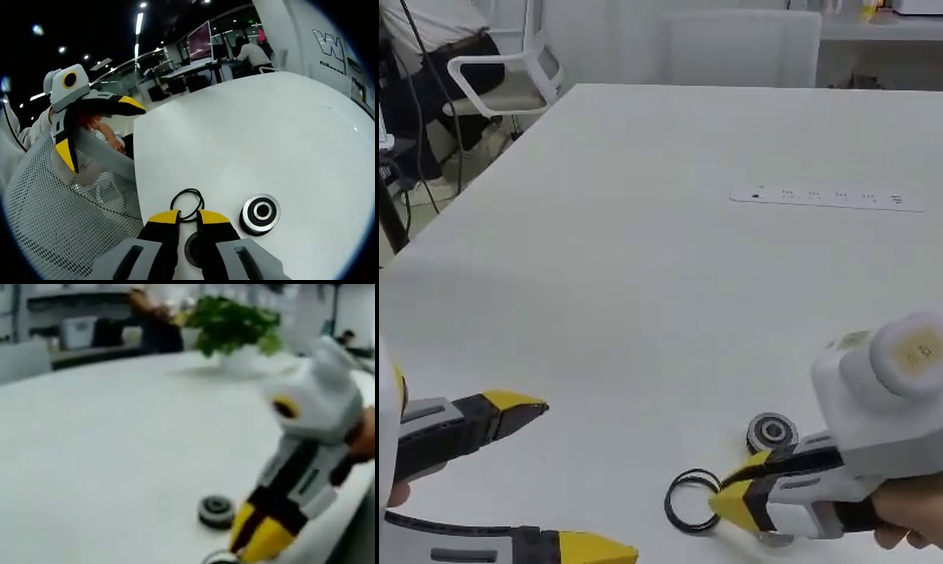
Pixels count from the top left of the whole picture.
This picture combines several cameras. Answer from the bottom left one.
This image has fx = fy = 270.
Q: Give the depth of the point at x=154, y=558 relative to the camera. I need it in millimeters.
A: 236
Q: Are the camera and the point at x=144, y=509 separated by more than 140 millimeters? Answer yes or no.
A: Yes.
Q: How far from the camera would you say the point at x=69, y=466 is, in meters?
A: 0.388
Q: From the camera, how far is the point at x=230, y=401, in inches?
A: 27.6
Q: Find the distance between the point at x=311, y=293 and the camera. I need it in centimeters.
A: 452.1
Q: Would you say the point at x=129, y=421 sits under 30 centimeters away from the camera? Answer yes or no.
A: No.
